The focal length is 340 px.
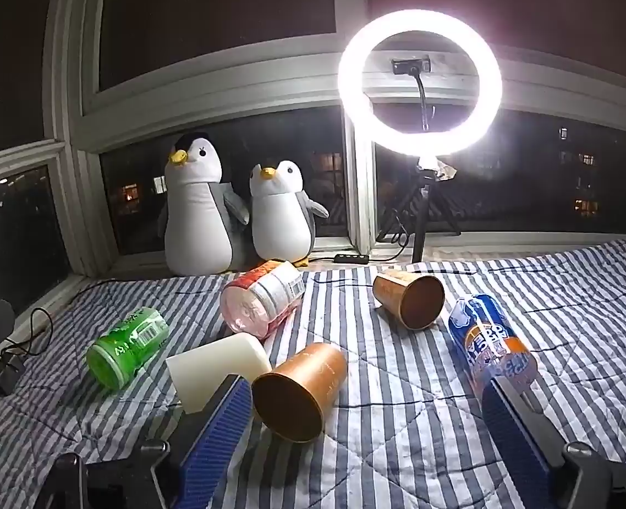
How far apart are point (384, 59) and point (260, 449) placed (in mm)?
638

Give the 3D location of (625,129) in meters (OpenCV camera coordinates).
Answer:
(0.743, -0.344, 0.525)

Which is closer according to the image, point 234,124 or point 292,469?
point 292,469

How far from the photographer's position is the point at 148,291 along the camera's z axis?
622 millimetres

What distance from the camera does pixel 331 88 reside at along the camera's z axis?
1.969 ft

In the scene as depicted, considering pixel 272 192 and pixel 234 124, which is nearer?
pixel 272 192

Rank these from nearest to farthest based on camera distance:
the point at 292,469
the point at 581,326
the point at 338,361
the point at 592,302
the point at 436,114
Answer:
the point at 292,469, the point at 338,361, the point at 581,326, the point at 592,302, the point at 436,114

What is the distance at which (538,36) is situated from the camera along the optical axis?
0.51m

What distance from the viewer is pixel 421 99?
1.703ft

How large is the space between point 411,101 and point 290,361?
53.4cm

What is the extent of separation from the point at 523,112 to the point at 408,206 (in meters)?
0.36

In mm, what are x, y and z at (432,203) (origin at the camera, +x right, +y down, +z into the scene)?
(263, -116, 718)

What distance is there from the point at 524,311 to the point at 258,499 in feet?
1.39

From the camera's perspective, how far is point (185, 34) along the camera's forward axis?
60.8 cm

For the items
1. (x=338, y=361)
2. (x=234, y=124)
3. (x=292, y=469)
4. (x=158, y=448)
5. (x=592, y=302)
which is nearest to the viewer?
(x=158, y=448)

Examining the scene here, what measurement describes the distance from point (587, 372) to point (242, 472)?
38.2cm

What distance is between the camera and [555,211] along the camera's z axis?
678 mm

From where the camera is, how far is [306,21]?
0.58 meters

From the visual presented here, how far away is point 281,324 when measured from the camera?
47.2cm

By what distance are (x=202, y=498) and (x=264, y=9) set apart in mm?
773

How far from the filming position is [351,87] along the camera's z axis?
51.0cm

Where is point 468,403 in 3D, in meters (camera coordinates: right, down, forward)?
(0.151, 0.145, 0.285)

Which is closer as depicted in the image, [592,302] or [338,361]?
[338,361]
